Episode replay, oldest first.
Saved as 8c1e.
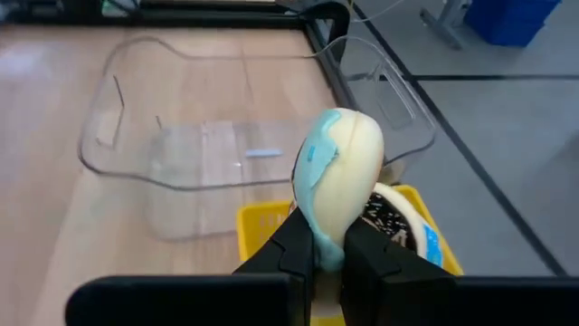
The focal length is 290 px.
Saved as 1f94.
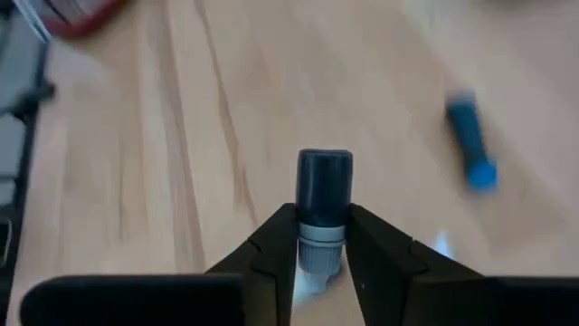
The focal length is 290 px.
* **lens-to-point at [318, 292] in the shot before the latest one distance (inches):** 3.4
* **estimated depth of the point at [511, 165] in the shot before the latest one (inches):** 63.1
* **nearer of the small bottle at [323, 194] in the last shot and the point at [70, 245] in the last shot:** small bottle at [323, 194] in the last shot
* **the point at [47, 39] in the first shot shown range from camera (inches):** 17.2
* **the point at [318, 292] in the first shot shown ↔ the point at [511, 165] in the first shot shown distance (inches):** 76.3
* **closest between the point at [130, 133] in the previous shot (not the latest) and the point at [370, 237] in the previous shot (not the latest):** point at [370, 237] in the previous shot (not the latest)
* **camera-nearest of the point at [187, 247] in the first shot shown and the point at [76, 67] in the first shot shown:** point at [187, 247] in the first shot shown
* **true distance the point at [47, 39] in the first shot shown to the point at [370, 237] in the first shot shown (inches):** 22.4
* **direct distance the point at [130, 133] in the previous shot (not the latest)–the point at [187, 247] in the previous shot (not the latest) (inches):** 6.4
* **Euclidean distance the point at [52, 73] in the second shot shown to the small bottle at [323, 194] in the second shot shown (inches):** 17.7
